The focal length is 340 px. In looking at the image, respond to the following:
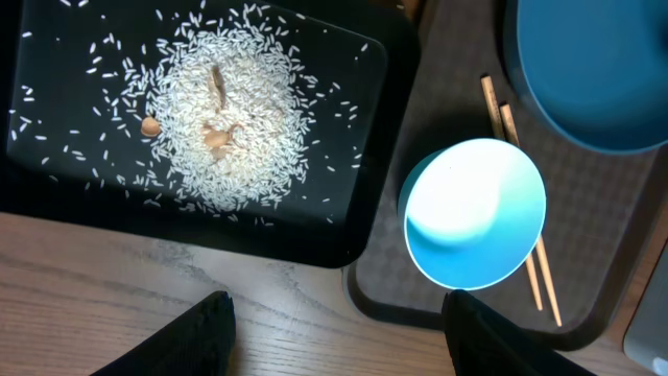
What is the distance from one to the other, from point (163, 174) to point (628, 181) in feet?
1.43

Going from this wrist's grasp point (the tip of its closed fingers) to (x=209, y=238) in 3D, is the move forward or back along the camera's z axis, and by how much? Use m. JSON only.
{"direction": "forward", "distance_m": 0.154}

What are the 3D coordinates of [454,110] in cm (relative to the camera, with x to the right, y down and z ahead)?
(10.1, -6.7, 28.9)

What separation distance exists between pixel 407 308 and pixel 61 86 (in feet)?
1.08

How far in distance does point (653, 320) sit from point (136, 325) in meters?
0.52

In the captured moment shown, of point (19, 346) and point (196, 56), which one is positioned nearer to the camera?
point (196, 56)

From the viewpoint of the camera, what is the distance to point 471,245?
307mm

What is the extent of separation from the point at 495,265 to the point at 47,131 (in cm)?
35.5

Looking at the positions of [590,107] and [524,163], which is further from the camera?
[590,107]

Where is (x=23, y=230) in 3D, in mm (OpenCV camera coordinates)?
(-231, 31, 248)

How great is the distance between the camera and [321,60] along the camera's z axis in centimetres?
26.1

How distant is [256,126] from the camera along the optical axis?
25.2cm

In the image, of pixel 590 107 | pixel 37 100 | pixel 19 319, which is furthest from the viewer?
pixel 590 107

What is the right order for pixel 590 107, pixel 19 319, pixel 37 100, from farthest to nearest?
pixel 590 107 > pixel 19 319 > pixel 37 100

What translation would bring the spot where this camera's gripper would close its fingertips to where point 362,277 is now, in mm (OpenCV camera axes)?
(25, 46, 210)

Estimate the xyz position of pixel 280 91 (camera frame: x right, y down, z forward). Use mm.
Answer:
(-43, -74, 258)

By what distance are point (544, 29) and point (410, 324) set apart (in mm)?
284

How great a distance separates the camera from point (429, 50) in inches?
10.85

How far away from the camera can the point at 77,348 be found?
27.3cm

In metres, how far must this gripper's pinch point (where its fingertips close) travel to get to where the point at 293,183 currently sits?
0.19

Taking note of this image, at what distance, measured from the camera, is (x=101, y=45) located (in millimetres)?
231

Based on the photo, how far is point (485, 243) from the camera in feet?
0.99

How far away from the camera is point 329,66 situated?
26.3 cm

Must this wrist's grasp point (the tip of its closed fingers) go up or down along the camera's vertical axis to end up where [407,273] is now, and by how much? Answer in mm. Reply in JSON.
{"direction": "down", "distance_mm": 44}

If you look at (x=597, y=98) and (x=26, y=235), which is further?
(x=597, y=98)

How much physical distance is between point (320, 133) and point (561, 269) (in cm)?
28.4

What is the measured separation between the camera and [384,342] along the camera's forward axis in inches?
12.83
